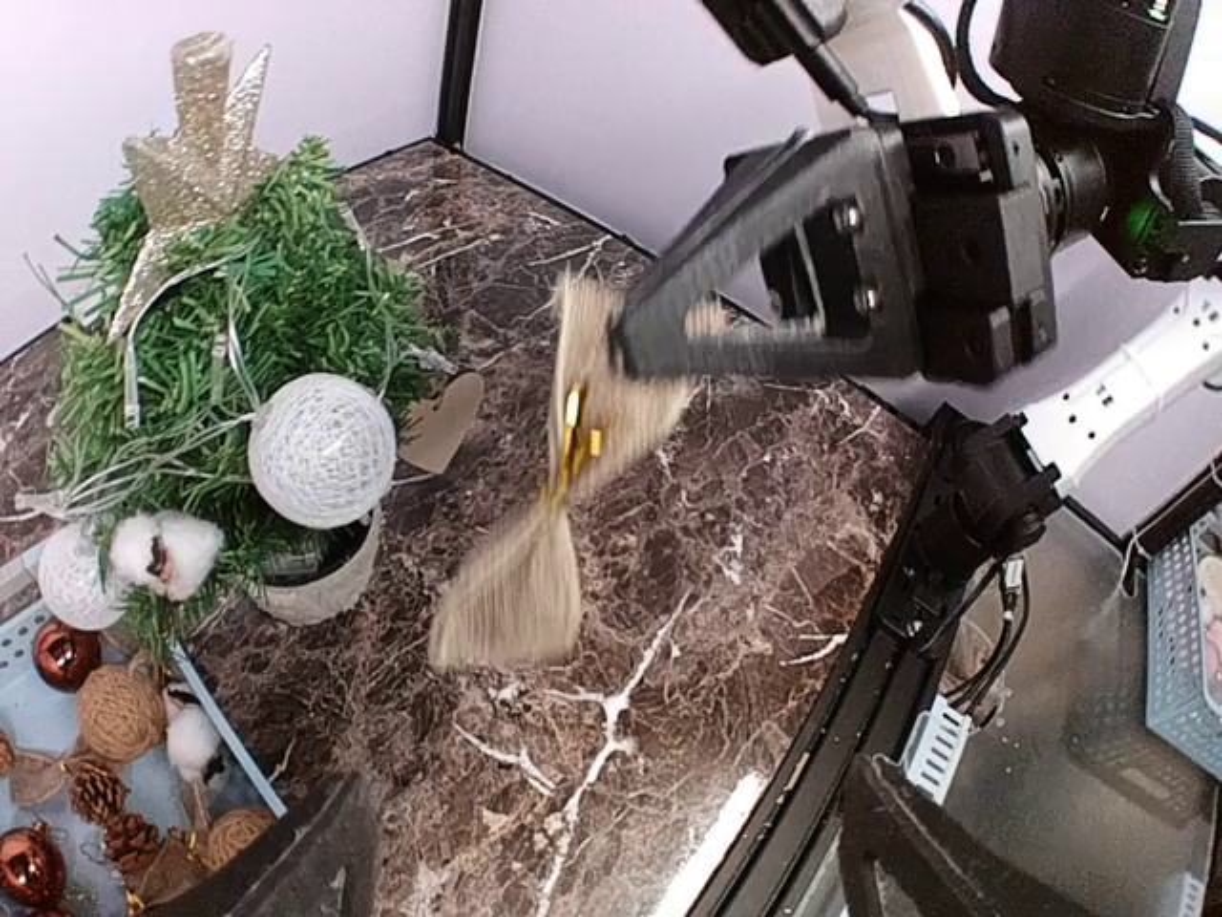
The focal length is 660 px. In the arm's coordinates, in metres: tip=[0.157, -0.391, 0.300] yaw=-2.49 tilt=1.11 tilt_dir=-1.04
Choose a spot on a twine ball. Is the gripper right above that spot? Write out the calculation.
Twine ball: at (121, 702)
Spot straight below the gripper: (490, 877)
Offset right in the picture: about -0.210 m
Offset up in the picture: about 0.056 m
Picture right, in the arm's axes = (cos(yaw), sin(yaw)) = (cos(-2.49), sin(-2.49)) = (-0.795, -0.606)
Picture up, in the arm's axes = (-sin(yaw), cos(yaw)) = (0.606, -0.795)
Move = offset right * picture right + offset up * picture up = -0.210 * (-0.795, -0.606) + 0.056 * (0.606, -0.795) = (0.201, 0.083) m
New position = tip + move = (0.157, -0.391) + (0.201, 0.083) = (0.358, -0.308) m
Distance to move = sqrt(0.201^2 + 0.083^2) = 0.217 m
Lined up (within 0.02 m)? 0.217 >= 0.02, so no
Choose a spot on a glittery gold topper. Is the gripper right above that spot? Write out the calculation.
Glittery gold topper: at (197, 172)
Spot straight below the gripper: (490, 877)
Offset right in the picture: about -0.123 m
Offset up in the picture: about 0.150 m
Picture right, in the arm's axes = (cos(yaw), sin(yaw)) = (cos(-2.49), sin(-2.49)) = (-0.795, -0.606)
Picture up, in the arm's axes = (-sin(yaw), cos(yaw)) = (0.606, -0.795)
Move = offset right * picture right + offset up * picture up = -0.123 * (-0.795, -0.606) + 0.150 * (0.606, -0.795) = (0.189, -0.045) m
New position = tip + move = (0.157, -0.391) + (0.189, -0.045) = (0.346, -0.436) m
Distance to move = sqrt(0.189^2 + (-0.045)^2) = 0.194 m
Lined up (within 0.02 m)? 0.194 >= 0.02, so no
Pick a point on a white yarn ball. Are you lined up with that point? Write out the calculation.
White yarn ball: at (325, 444)
Spot straight below the gripper: (490, 877)
Offset right in the picture: about -0.074 m
Offset up in the picture: about 0.108 m
Picture right, in the arm's axes = (cos(yaw), sin(yaw)) = (cos(-2.49), sin(-2.49)) = (-0.795, -0.606)
Picture up, in the arm's axes = (-sin(yaw), cos(yaw)) = (0.606, -0.795)
Move = offset right * picture right + offset up * picture up = -0.074 * (-0.795, -0.606) + 0.108 * (0.606, -0.795) = (0.124, -0.041) m
New position = tip + move = (0.157, -0.391) + (0.124, -0.041) = (0.281, -0.432) m
Distance to move = sqrt(0.124^2 + (-0.041)^2) = 0.131 m
Lined up (within 0.02 m)? 0.131 >= 0.02, so no
